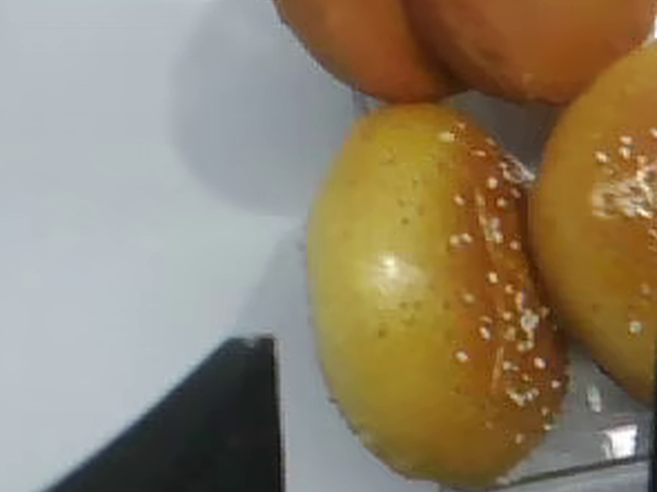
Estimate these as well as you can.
(1) Guess how far the spot at pixel (310, 363) is from the lens.
(a) 47.6 cm
(b) 33.0 cm
Solution: b
(2) What depth does the camera see the spot at pixel (148, 43) at?
(a) 154.8 cm
(b) 35.0 cm
(c) 73.6 cm
(d) 325.5 cm
Solution: b
(3) please estimate depth for the spot at pixel (388, 303)
(a) 8.9 cm
(b) 23.0 cm
(c) 14.3 cm
(d) 5.5 cm
Solution: b
(4) What's the distance from my viewpoint to the spot at pixel (275, 488)?
(a) 26.1 cm
(b) 5.6 cm
(c) 12.0 cm
(d) 56.5 cm
Solution: c
(5) quick q: the spot at pixel (315, 279) under 50 cm from the cam?
(a) Yes
(b) No
Solution: a
(6) The spot at pixel (192, 185) or the spot at pixel (275, 404): which one is farther away from the camera?
(a) the spot at pixel (192, 185)
(b) the spot at pixel (275, 404)
Solution: a
